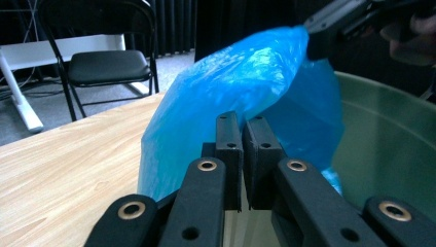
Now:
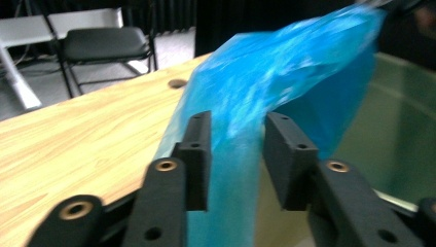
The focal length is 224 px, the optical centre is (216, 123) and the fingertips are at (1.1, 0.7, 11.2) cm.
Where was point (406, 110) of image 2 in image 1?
[382, 126]
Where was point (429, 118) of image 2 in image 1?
[407, 136]
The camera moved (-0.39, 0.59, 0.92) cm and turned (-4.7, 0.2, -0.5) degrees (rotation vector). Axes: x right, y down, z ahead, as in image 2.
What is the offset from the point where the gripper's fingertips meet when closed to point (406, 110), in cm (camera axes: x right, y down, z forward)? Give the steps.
Same point in image 1: (382, 126)
Lens distortion: too large to triangulate
Depth by eye ≈ 22.8 cm
Right of the camera ≈ 19.6 cm
Down from the camera ≈ -1.3 cm
Offset = (right, down, depth) - fingertips = (19.6, -1.3, 22.8) - (1.1, 0.7, 11.2) = (18.5, -2.0, 11.6) cm
Between the fingers? no
